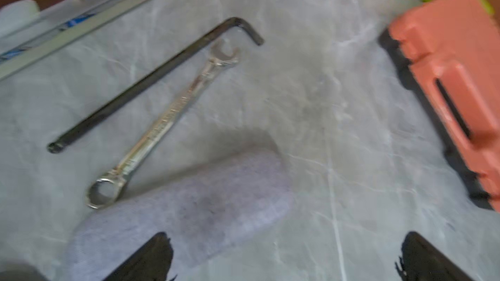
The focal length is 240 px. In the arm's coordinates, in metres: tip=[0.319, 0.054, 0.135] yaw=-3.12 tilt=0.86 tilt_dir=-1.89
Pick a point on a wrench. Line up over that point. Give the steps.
Wrench: at (165, 124)
Where the gripper would land: (240, 224)
Gap right in the picture ≈ -0.064 m
Gap up in the picture ≈ 0.076 m
Picture right, in the arm's axes = (cos(yaw), sin(yaw)) = (cos(-3.12), sin(-3.12)) = (-1.000, -0.022)
Picture up, in the arm's axes = (-sin(yaw), cos(yaw)) = (0.022, -1.000)
Move = gap right · picture right + gap up · picture up = -0.064 · (-1.000, -0.022) + 0.076 · (0.022, -1.000) = (0.066, -0.075) m
New position = tip + move = (0.319, 0.054) + (0.066, -0.075) = (0.385, -0.021) m
Distance to move = √(0.066² + (-0.075)²) = 0.100 m
Lined up before the move (within 0.02 m)? 0.100 ≥ 0.02, so no
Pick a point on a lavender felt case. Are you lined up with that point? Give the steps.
Lavender felt case: at (183, 208)
Where the gripper would land: (240, 224)
Gap right in the picture ≈ -0.042 m
Gap up in the picture ≈ 0.012 m
Picture right, in the arm's axes = (cos(yaw), sin(yaw)) = (cos(-3.12), sin(-3.12)) = (-1.000, -0.022)
Picture up, in the arm's axes = (-sin(yaw), cos(yaw)) = (0.022, -1.000)
Move = gap right · picture right + gap up · picture up = -0.042 · (-1.000, -0.022) + 0.012 · (0.022, -1.000) = (0.042, -0.011) m
New position = tip + move = (0.319, 0.054) + (0.042, -0.011) = (0.361, 0.043) m
Distance to move = √(0.042² + (-0.011)²) = 0.043 m
Lined up (within 0.02 m)? 0.043 ≥ 0.02, so no
